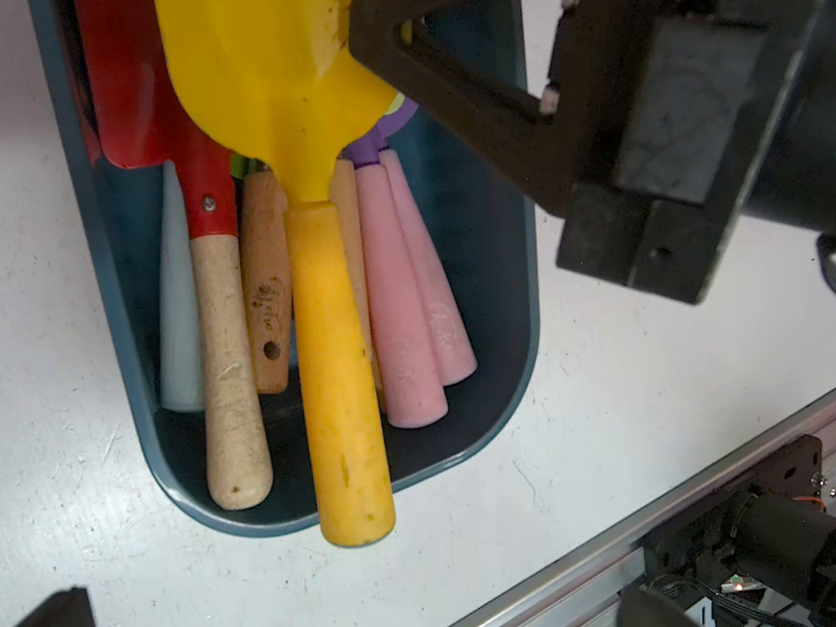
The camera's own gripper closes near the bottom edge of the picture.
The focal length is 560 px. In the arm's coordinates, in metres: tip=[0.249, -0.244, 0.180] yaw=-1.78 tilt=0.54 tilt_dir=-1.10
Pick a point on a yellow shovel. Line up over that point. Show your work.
Yellow shovel: pixel (331, 303)
Spot straight below the gripper: (220, 428)
Gap right in the picture ≈ 0.028 m
Gap up in the picture ≈ 0.042 m
Picture right, in the arm's axes = (cos(yaw), sin(yaw)) = (cos(-1.78), sin(-1.78)) = (-0.208, -0.978)
Picture up, in the arm's axes = (-sin(yaw), cos(yaw)) = (0.978, -0.208)
Move = gap right · picture right + gap up · picture up = 0.028 · (-0.208, -0.978) + 0.042 · (0.978, -0.208) = (0.035, -0.036) m
Target = tip + move = (0.249, -0.244) + (0.035, -0.036) = (0.284, -0.280) m
Length of the move = √(0.035² + (-0.036)²) = 0.050 m
Lined up before the move (within 0.02 m)? 0.050 ≥ 0.02, so no
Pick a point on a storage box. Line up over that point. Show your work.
Storage box: pixel (504, 303)
Spot straight below the gripper: (220, 428)
Gap right in the picture ≈ 0.126 m
Gap up in the picture ≈ 0.032 m
Picture right, in the arm's axes = (cos(yaw), sin(yaw)) = (cos(-1.78), sin(-1.78)) = (-0.208, -0.978)
Picture up, in the arm's axes = (-sin(yaw), cos(yaw)) = (0.978, -0.208)
Move = gap right · picture right + gap up · picture up = 0.126 · (-0.208, -0.978) + 0.032 · (0.978, -0.208) = (0.005, -0.130) m
Target = tip + move = (0.249, -0.244) + (0.005, -0.130) = (0.254, -0.374) m
Length of the move = √(0.005² + (-0.130)²) = 0.130 m
Lined up before the move (within 0.02 m)? 0.130 ≥ 0.02, so no
